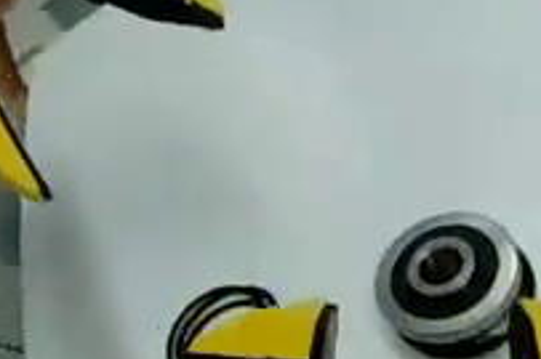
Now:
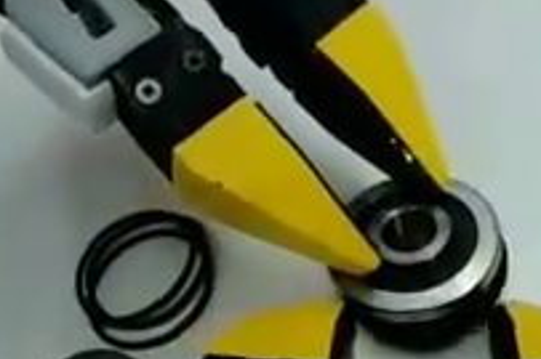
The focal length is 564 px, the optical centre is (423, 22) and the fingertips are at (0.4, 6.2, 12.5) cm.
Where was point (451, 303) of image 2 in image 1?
[479, 323]
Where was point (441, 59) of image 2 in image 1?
[447, 87]
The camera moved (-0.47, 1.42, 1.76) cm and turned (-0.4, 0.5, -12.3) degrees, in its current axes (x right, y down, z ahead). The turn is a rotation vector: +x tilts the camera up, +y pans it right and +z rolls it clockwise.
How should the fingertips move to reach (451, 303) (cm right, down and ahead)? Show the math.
Match in image 1: (479, 323)
Lens distortion: too large to triangulate
Depth: about 11.3 cm
Right of the camera: about 0.6 cm
Down from the camera: about 6.2 cm
Offset = (right, down, depth) - fingertips = (0.6, 6.2, 11.3) - (0.4, 6.2, 12.5) = (0.2, 0.0, -1.2) cm
Between the fingers? yes
